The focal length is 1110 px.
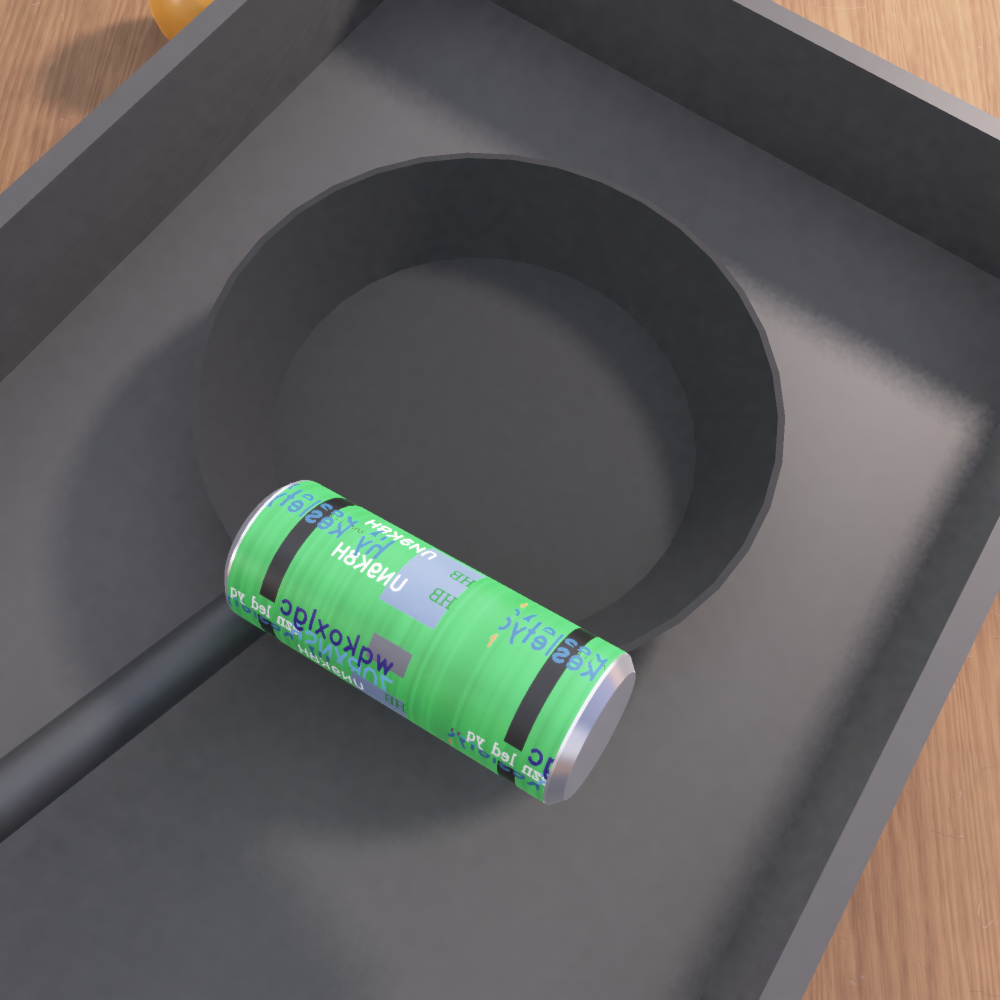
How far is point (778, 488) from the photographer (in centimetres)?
49.0

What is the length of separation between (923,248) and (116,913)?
1.537ft

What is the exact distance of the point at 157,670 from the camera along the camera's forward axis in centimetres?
38.3

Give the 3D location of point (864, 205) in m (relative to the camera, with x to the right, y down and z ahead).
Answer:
(0.184, -0.148, 0.558)

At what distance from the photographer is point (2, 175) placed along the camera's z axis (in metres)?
0.528

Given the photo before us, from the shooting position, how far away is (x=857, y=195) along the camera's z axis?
555 millimetres

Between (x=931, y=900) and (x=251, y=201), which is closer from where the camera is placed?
(x=931, y=900)

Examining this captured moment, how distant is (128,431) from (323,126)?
0.616ft

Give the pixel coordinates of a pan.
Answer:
(470, 411)

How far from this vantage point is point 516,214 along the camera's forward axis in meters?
0.509

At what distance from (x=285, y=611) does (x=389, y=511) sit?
11.6cm

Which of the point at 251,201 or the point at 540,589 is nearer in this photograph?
the point at 540,589

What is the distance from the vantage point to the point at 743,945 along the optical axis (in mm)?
392

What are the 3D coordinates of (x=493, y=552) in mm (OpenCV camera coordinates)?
(-3, 22, 463)

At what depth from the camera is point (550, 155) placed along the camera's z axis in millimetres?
555

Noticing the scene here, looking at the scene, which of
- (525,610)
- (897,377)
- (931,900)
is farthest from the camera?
(897,377)

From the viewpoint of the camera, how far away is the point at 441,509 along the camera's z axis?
0.469m

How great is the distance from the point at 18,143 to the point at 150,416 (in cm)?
16.9
